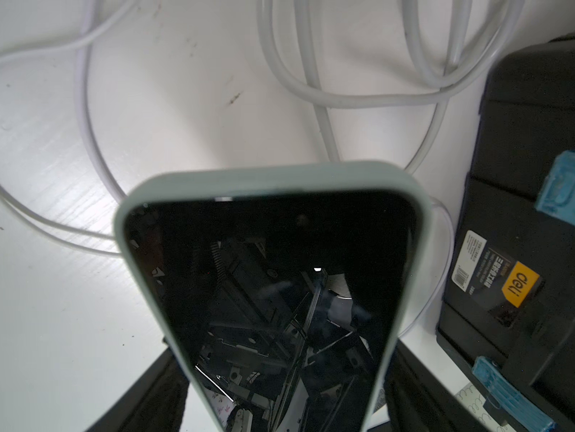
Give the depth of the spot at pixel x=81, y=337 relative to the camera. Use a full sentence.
The depth of the spot at pixel x=81, y=337 is 0.168 m.
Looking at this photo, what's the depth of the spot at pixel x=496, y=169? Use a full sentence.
The distance between the lens and the spot at pixel x=496, y=169 is 0.213 m.
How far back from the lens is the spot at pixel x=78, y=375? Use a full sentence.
From where the picture was taken, the spot at pixel x=78, y=375 is about 0.181 m away.
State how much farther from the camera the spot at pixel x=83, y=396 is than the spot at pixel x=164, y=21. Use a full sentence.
Along the optical axis, the spot at pixel x=83, y=396 is offset behind the spot at pixel x=164, y=21 by 0.080 m.
